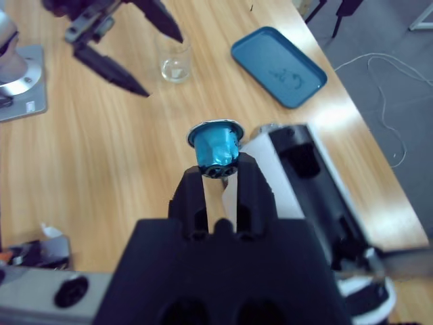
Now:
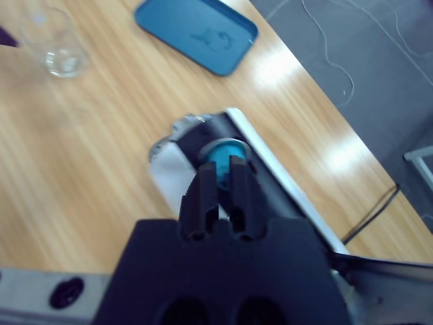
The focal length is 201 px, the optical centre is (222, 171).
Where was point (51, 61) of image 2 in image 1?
[164, 67]
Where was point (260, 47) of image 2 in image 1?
[326, 92]
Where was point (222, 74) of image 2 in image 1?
[290, 106]
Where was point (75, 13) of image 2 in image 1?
[188, 37]
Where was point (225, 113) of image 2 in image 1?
[304, 125]
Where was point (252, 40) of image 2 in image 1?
[320, 86]
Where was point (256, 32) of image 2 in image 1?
[325, 80]
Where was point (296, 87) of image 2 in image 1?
[353, 135]
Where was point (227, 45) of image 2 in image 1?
[298, 86]
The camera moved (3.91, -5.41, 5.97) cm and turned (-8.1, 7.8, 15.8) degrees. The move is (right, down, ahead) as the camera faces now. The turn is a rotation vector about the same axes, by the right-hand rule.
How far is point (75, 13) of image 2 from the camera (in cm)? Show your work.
In image 1: (188, 37)
Lens distortion: too large to triangulate
Estimated depth ≈ 38.6 cm
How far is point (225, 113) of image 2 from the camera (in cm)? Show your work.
In image 1: (304, 125)
Lens distortion: small
Without the rotation = (304, 125) rotated by (8.1, -7.8, -15.8) degrees = (258, 79)
Parallax in y = 79 − 113 = -34 px
Pixels from centre = 79 − 171 = -92 px
Depth = (focal length × move down − pixels from centre × move ahead) / parallax = (201 × (-5.41) − (-92) × 5.97) / (-34) = (-1087.41 − (-549.24)) / (-34) = -538.17 / (-34) = 15.8 cm
